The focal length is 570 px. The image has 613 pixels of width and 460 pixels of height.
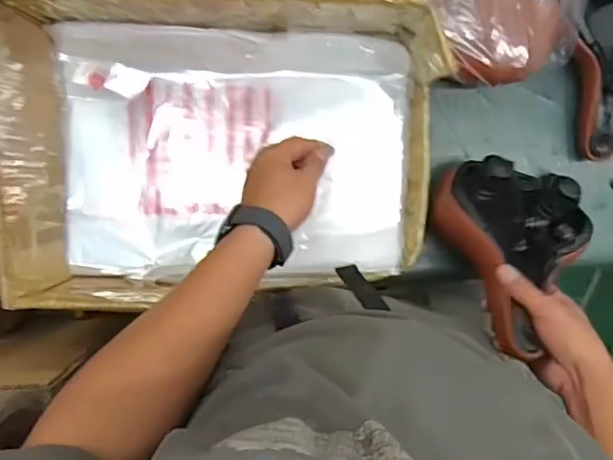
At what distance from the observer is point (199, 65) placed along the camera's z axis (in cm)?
68.8

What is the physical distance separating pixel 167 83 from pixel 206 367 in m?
0.366

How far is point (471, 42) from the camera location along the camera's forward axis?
2.106 ft

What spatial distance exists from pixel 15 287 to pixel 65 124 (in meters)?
0.222

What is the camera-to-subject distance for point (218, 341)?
47.7 centimetres

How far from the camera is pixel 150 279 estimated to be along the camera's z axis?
62.8 cm

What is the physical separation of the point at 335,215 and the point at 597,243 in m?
0.367

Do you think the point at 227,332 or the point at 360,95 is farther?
the point at 360,95

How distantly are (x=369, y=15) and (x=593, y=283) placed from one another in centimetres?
117.8

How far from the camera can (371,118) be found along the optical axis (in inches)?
27.20

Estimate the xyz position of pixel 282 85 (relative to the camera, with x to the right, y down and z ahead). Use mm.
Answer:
(-27, -172, 688)

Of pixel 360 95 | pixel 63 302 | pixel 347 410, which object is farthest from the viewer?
pixel 360 95

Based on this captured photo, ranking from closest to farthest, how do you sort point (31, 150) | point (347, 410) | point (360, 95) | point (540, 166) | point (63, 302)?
point (347, 410), point (63, 302), point (31, 150), point (360, 95), point (540, 166)

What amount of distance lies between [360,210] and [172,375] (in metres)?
0.334

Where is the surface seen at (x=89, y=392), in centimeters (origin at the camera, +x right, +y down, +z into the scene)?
(-14.9, 11.2, 40.2)

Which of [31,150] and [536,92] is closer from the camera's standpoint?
[31,150]

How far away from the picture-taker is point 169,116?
69.1 centimetres

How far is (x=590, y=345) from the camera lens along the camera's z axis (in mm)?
542

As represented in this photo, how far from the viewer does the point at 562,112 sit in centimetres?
74.8

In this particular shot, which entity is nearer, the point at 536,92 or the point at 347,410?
the point at 347,410

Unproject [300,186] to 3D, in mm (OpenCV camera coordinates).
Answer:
(-5, -44, 576)

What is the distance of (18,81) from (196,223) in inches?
9.40

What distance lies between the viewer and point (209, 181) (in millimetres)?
706
